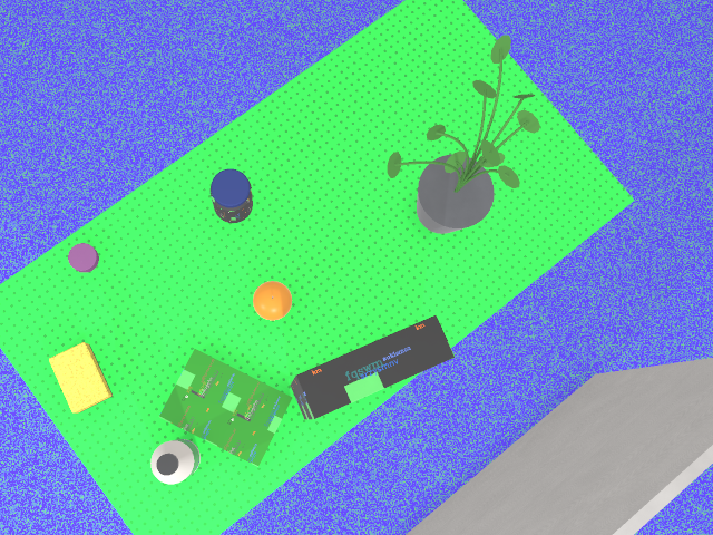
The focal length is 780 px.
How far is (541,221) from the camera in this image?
1399mm

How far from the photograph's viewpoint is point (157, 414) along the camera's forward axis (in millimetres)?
1262

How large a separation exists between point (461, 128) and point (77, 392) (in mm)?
804

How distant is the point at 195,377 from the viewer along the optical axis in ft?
4.113

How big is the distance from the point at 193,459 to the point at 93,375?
0.228 metres

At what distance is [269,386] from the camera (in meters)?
1.264

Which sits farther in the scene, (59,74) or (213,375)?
(59,74)

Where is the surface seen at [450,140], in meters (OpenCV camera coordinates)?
(0.169, -0.228, 1.410)

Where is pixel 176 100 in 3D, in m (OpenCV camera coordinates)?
(-0.503, -0.466, 2.149)

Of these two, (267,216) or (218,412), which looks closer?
(218,412)

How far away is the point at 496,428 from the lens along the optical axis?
2071 millimetres

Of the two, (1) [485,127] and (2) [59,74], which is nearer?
(1) [485,127]

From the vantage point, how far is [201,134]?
7.014 feet

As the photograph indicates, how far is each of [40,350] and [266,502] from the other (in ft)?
2.937

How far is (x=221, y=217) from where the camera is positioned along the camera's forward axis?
4.329 ft

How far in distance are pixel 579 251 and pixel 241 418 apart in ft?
4.174

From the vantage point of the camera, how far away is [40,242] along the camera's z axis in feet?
6.667
